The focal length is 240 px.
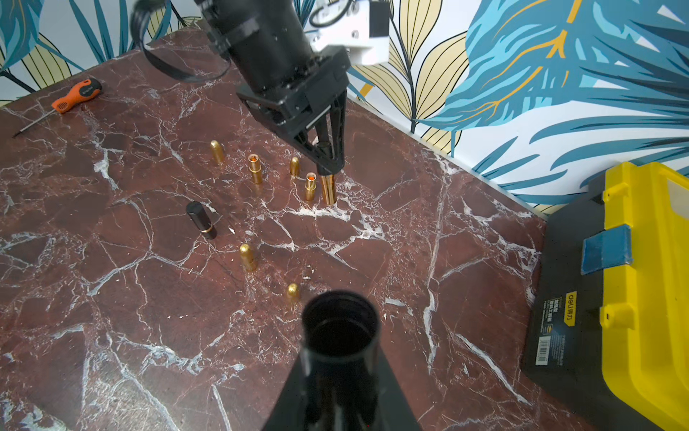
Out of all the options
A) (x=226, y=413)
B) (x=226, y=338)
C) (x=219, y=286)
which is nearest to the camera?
(x=226, y=413)

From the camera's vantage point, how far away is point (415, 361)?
0.36m

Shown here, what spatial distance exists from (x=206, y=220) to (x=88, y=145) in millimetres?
289

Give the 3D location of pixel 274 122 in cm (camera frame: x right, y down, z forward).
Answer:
(-5.0, -6.6, 19.0)

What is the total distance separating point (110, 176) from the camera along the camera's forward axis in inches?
16.03

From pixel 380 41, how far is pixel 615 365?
0.39 meters

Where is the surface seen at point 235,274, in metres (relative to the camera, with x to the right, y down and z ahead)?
(-0.158, 0.088, 0.370)

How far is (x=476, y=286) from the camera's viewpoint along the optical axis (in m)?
0.43

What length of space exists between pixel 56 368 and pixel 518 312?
66.1 centimetres

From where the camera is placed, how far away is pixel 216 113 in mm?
508

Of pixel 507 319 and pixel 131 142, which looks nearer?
pixel 507 319

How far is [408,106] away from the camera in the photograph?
1.874 ft

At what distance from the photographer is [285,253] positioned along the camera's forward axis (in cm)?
39.8

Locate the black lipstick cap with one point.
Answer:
[339, 324]

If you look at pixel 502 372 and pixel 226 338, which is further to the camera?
pixel 502 372

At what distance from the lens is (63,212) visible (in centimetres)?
36.9

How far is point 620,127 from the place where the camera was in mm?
401

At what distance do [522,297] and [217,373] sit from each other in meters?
0.50

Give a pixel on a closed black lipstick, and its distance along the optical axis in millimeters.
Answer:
(201, 220), 337 millimeters
